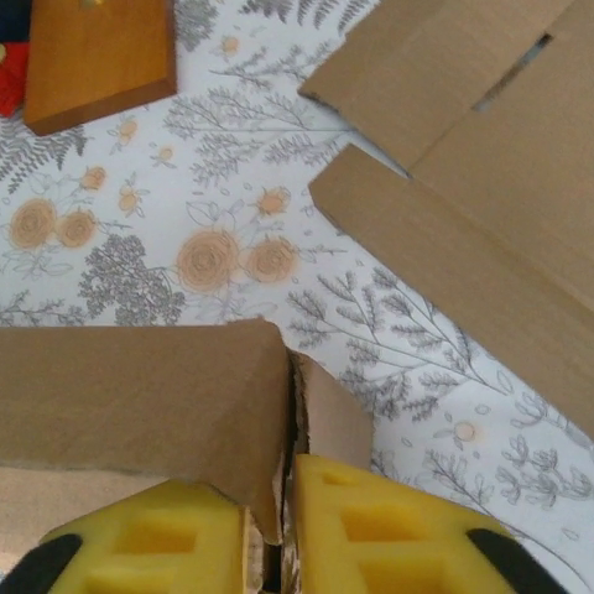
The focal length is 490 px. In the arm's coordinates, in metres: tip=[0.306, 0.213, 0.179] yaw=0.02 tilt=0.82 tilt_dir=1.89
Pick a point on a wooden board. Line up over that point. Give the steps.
Wooden board: pixel (102, 58)
Where the gripper would land: (368, 469)
Offset right in the picture ≈ -0.166 m
Offset up in the picture ≈ 0.287 m
Picture right, in the arm's axes = (cos(yaw), sin(yaw)) = (cos(0.02), sin(0.02)) = (1.000, 0.020)
Picture up, in the arm's axes = (-sin(yaw), cos(yaw)) = (-0.020, 1.000)
Move = offset right × picture right + offset up × picture up = -0.166 × (1.000, 0.020) + 0.287 × (-0.020, 1.000) = (-0.172, 0.284) m
Goal = tip + move = (0.306, 0.213) + (-0.172, 0.284) = (0.134, 0.497) m
Length of the move = √((-0.172)² + 0.284²) = 0.332 m
Lined up before moving (within 0.02 m)? 0.332 ≥ 0.02, so no
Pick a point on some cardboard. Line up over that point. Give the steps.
Cardboard: pixel (522, 219)
Where the gripper would land: (368, 469)
Offset right in the picture ≈ 0.089 m
Offset up in the picture ≈ 0.119 m
Picture right, in the arm's axes = (cos(yaw), sin(yaw)) = (cos(0.02), sin(0.02)) = (1.000, 0.020)
Picture up, in the arm's axes = (-sin(yaw), cos(yaw)) = (-0.020, 1.000)
Move = offset right × picture right + offset up × picture up = 0.089 × (1.000, 0.020) + 0.119 × (-0.020, 1.000) = (0.087, 0.121) m
Goal = tip + move = (0.306, 0.213) + (0.087, 0.121) = (0.393, 0.334) m
Length of the move = √(0.087² + 0.121²) = 0.149 m
Lined up before moving (within 0.02 m)? 0.149 ≥ 0.02, so no
